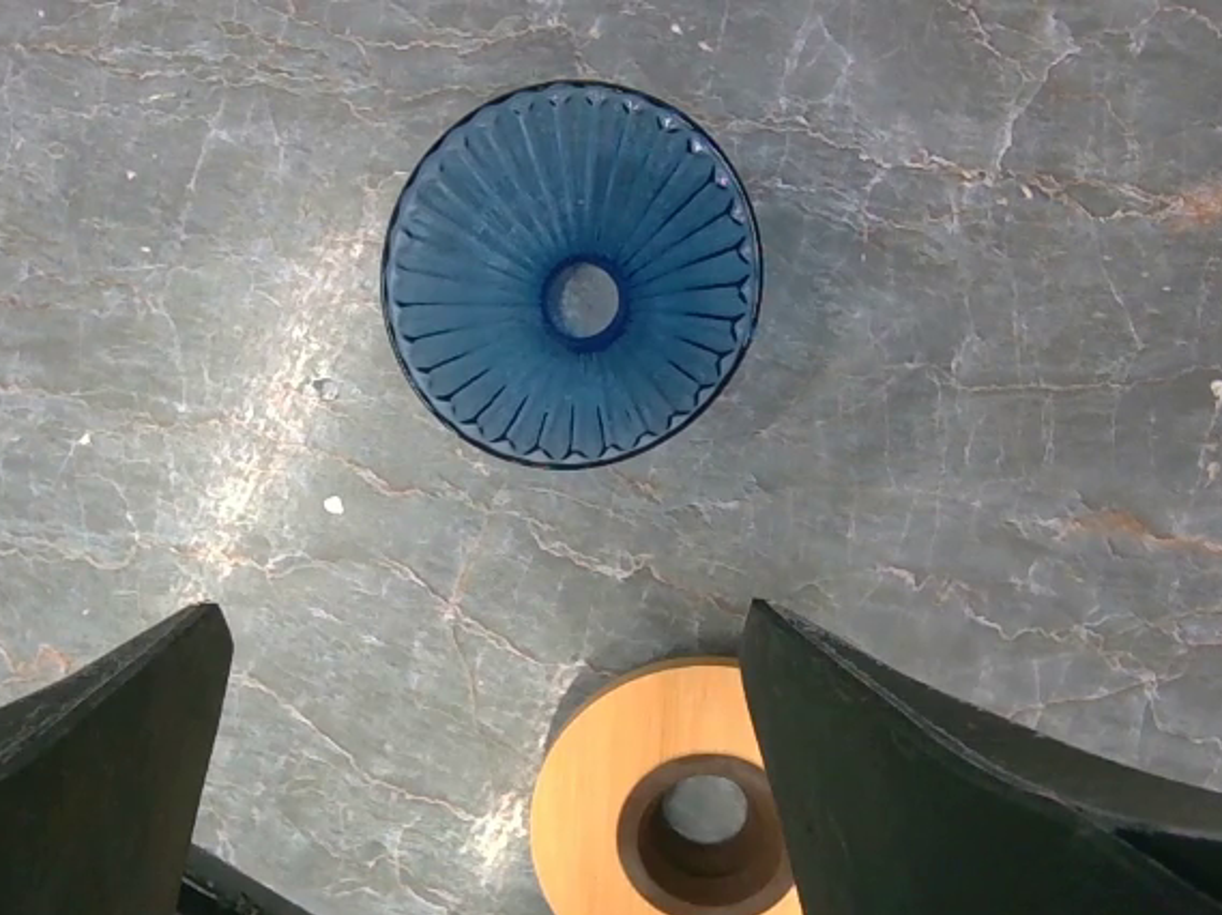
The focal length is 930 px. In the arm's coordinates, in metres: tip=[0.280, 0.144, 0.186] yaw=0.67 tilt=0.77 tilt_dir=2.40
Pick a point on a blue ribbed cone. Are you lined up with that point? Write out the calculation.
Blue ribbed cone: pixel (576, 181)
Going straight down, the gripper lands at: (567, 504)
Error right in the image ~ 0.007 m
Error up in the image ~ 0.098 m
Image right, in the arm's axes = (cos(yaw), sin(yaw)) = (cos(0.67), sin(0.67)) = (0.784, 0.621)
Image up, in the arm's axes = (-sin(yaw), cos(yaw)) = (-0.621, 0.784)
Move = error right * image right + error up * image up = 0.007 * (0.784, 0.621) + 0.098 * (-0.621, 0.784) = (-0.055, 0.081) m
Goal = tip + move = (0.280, 0.144) + (-0.055, 0.081) = (0.225, 0.225) m
Length of the move = sqrt((-0.055)**2 + 0.081**2) = 0.098 m
Lined up (within 0.02 m)? 0.098 >= 0.02, so no
